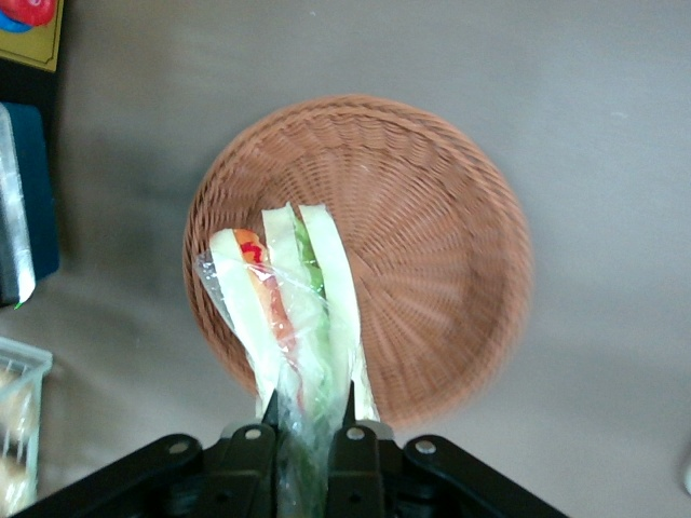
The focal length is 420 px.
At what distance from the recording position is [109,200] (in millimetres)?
425

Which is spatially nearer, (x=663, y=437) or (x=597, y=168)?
(x=597, y=168)

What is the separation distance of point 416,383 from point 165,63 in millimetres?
375

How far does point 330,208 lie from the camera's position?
0.38 meters

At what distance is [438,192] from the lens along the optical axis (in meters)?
0.36

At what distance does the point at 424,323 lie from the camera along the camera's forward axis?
1.291 ft

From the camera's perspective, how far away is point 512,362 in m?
0.41

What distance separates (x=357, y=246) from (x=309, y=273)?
0.23 metres

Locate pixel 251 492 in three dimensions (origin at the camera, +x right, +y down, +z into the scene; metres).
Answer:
(-0.020, 0.047, 0.086)

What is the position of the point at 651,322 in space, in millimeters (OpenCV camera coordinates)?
(276, 52, 379)

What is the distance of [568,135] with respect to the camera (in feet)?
1.14

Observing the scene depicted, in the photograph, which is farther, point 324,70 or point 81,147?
point 81,147

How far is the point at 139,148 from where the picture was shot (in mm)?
406

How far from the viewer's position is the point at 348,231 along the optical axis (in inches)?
14.94

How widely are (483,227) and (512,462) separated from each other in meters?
0.26

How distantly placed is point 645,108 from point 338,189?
258 mm

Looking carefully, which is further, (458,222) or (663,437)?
(663,437)

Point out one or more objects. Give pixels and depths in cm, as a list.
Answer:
- sandwich [286,313]: 14.6 cm
- basket [432,270]: 37.9 cm
